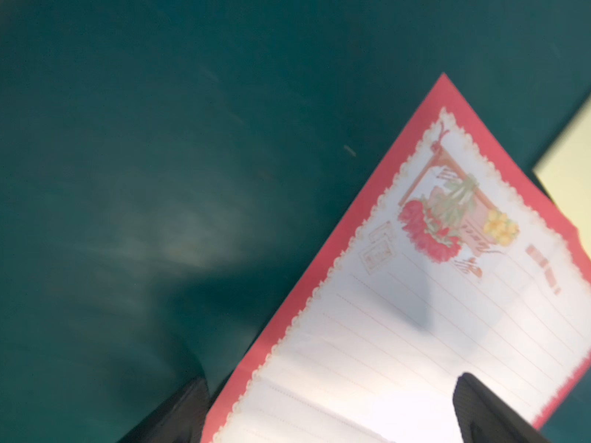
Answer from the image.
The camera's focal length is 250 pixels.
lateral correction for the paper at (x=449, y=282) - Right.
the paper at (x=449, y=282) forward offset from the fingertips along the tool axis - 2.7 centimetres.
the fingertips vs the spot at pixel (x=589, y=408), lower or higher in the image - Higher.
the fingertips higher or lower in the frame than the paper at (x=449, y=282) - Lower.
